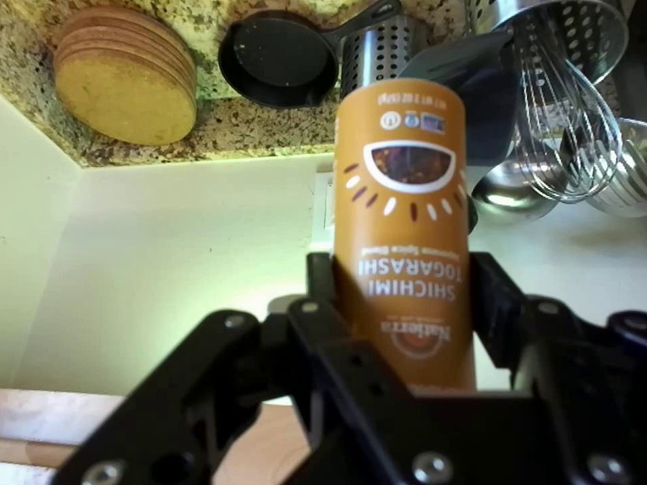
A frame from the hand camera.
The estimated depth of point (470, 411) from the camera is 9.3 centimeters.
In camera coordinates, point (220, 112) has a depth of 74.4 centimeters.
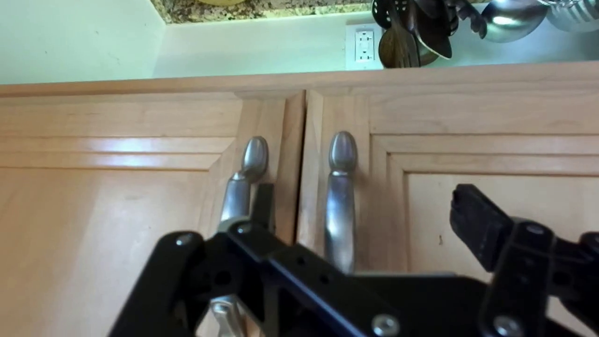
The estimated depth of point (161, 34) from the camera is 72.6 centimeters.
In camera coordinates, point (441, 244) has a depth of 18.0 centimeters.
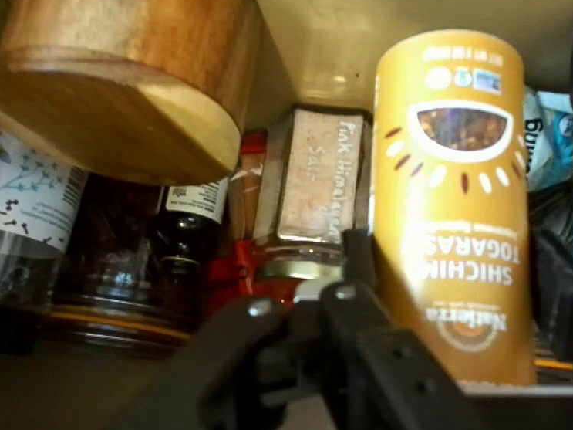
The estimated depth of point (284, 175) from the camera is 30.8 centimeters.
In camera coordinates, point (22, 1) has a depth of 20.8 centimeters.
